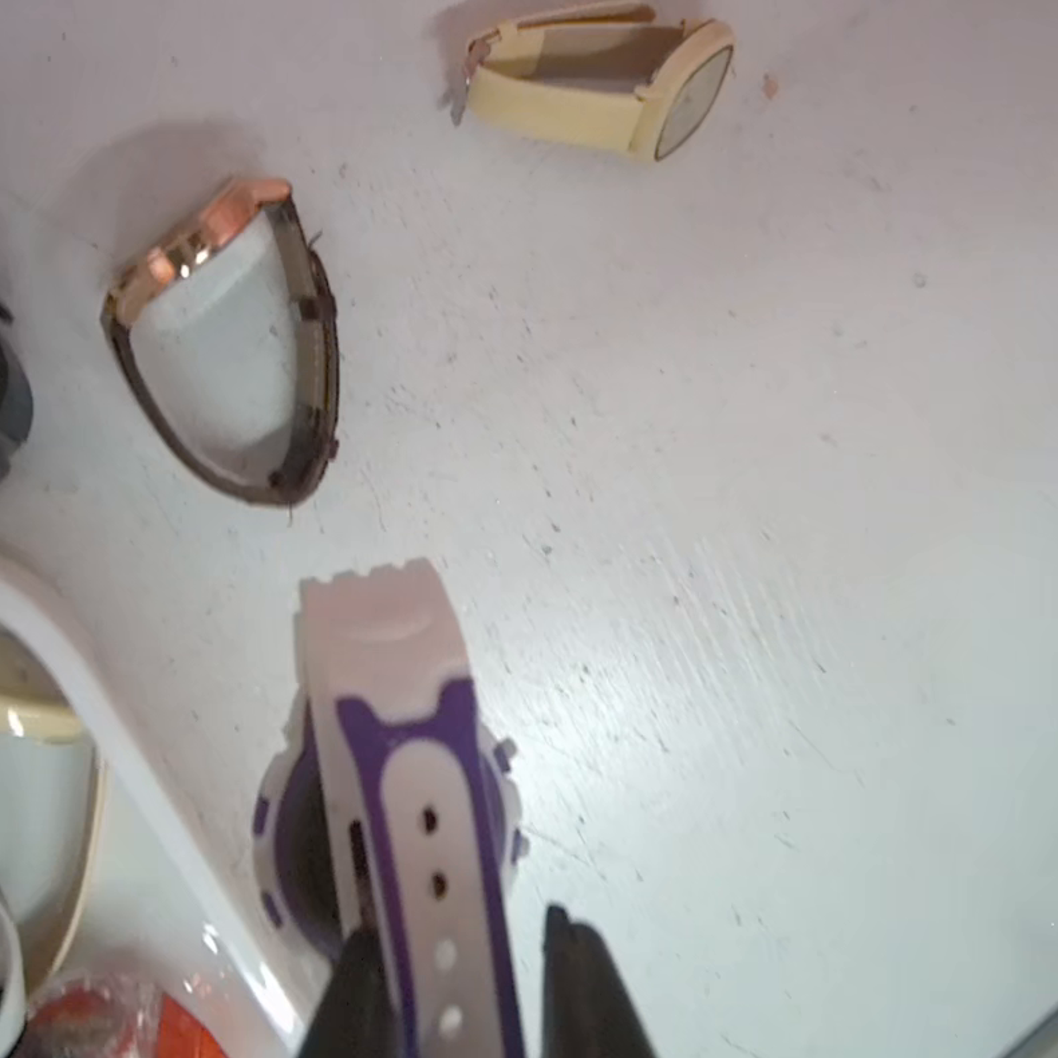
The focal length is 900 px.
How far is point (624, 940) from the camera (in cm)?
27.3
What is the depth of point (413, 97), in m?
0.24
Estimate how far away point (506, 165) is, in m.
0.24
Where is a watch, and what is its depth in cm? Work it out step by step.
Position in the image: (596, 74)
Edge pixels: (472, 43), (715, 98)
Apparent size = √((715 - 472)² + (98 - 43)²) = 249 px
Physical size ≈ 6.7 cm
Distance = focal length · physical size / apparent size = 900 · 6.7 / 249 = 24.2 cm
